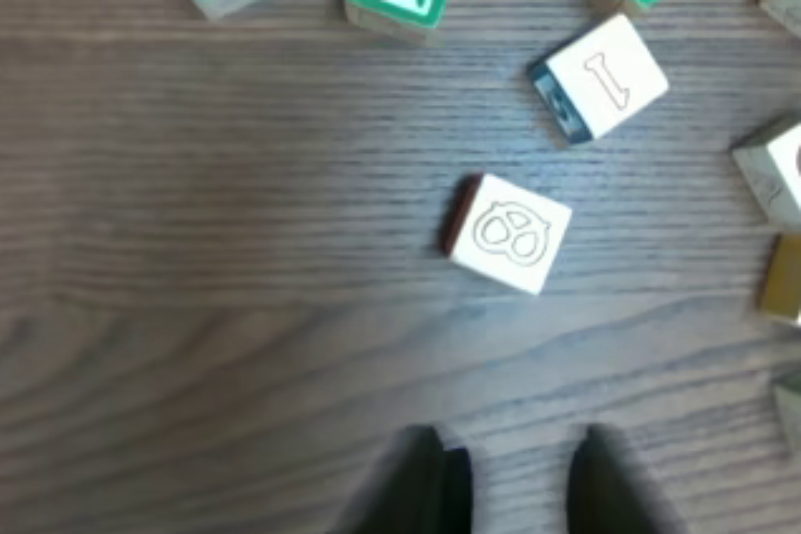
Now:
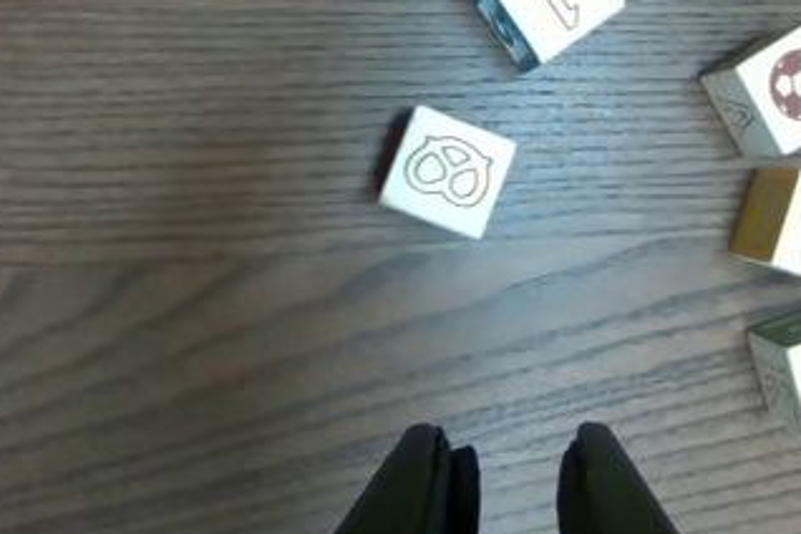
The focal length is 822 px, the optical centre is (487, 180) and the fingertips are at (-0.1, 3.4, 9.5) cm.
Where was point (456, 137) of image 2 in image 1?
[519, 203]
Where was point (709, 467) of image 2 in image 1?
[737, 509]
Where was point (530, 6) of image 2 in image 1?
[585, 87]
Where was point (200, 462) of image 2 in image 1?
[274, 494]
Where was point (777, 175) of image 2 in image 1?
[800, 240]
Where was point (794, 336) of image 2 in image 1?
out of view
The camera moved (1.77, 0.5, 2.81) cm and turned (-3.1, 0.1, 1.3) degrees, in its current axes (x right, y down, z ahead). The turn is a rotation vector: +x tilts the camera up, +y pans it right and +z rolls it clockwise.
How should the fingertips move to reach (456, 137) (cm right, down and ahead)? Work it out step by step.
Same point in image 1: (519, 203)
Lens distortion: small
With the camera's turn undone = (519, 203) rotated by (3.1, -0.1, -1.3) degrees = (518, 158)
Shift in x = 518 − 456 = 62 px
Pixels from centre = 518 − 487 = 31 px
Depth = (focal length × move right − pixels from centre × move ahead) / shift = (822 × 1.77 − 31 × 2.81) / 62 = (1454.94 − 87.11) / 62 = 1367.83 / 62 = 22.1 cm
Right of the camera = (x − centre x) × depth / focal length = (456 − 487) × 22.1 / 822 = -0.8 cm
Down from the camera = (y − centre y) × depth / focal length = (137 − 180) × 22.1 / 822 = -1.2 cm
Offset = (right, down, depth) − fingertips = (-0.8, -1.2, 22.1) − (-0.1, 3.4, 9.5) = (-0.7, -4.6, 12.6) cm
Between the fingers? no
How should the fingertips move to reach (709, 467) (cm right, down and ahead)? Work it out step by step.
Same point in image 1: (737, 509)
Lens distortion: small
With the camera's turn undone = (737, 509) rotated by (3.1, -0.1, -1.3) degrees = (737, 453)
Shift in x = 737 − 709 = 28 px
Pixels from centre = 737 − 487 = 250 px
Depth = (focal length × move right − pixels from centre × move ahead) / shift = (822 × 1.77 − 250 × 2.81) / 28 = (1454.94 − 702.5) / 28 = 752.44 / 28 = 26.9 cm
Right of the camera = (x − centre x) × depth / focal length = (709 − 487) × 26.9 / 822 = 7.3 cm
Down from the camera = (y − centre y) × depth / focal length = (467 − 180) × 26.9 / 822 = 9.4 cm
Offset = (right, down, depth) − fingertips = (7.3, 9.4, 26.9) − (-0.1, 3.4, 9.5) = (7.4, 6.0, 17.4) cm
Between the fingers? no
